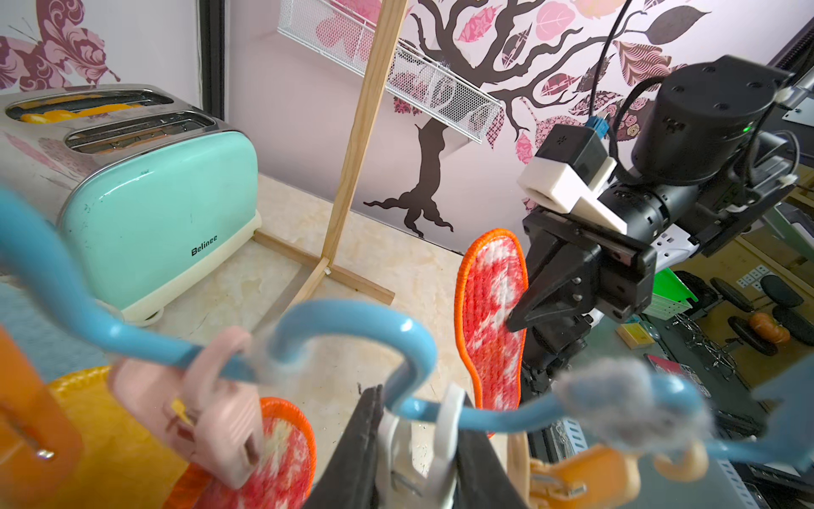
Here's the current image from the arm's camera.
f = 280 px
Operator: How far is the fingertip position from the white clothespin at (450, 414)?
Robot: Approximately 2.1 cm
